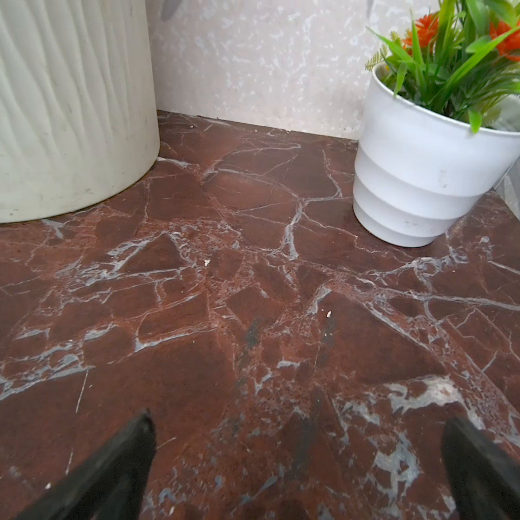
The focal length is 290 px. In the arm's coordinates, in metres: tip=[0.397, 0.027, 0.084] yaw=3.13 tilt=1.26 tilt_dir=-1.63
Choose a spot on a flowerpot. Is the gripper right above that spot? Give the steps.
Flowerpot: at (427, 167)
Going straight down, the gripper lands at: (269, 481)
Error right in the image ≈ 0.096 m
Error up in the image ≈ 0.158 m
Image right, in the arm's axes = (cos(yaw), sin(yaw)) = (cos(3.13), sin(3.13)) = (-1.000, 0.012)
Image up, in the arm's axes = (-sin(yaw), cos(yaw)) = (-0.012, -1.000)
Move = error right * image right + error up * image up = 0.096 * (-1.000, 0.012) + 0.158 * (-0.012, -1.000) = (-0.098, -0.157) m
Target = tip + move = (0.397, 0.027) + (-0.098, -0.157) = (0.299, -0.130) m
Distance to move = sqrt((-0.098)^2 + (-0.157)^2) = 0.185 m
Lined up (within 0.02 m)? 0.185 >= 0.02, so no
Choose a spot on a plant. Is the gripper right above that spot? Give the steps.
Plant: at (453, 67)
Going straight down, the gripper lands at: (269, 481)
Error right in the image ≈ 0.092 m
Error up in the image ≈ 0.174 m
Image right, in the arm's axes = (cos(yaw), sin(yaw)) = (cos(3.13), sin(3.13)) = (-1.000, 0.012)
Image up, in the arm's axes = (-sin(yaw), cos(yaw)) = (-0.012, -1.000)
Move = error right * image right + error up * image up = 0.092 * (-1.000, 0.012) + 0.174 * (-0.012, -1.000) = (-0.094, -0.173) m
Target = tip + move = (0.397, 0.027) + (-0.094, -0.173) = (0.303, -0.146) m
Distance to move = sqrt((-0.094)^2 + (-0.173)^2) = 0.197 m
Lined up (within 0.02 m)? 0.197 >= 0.02, so no
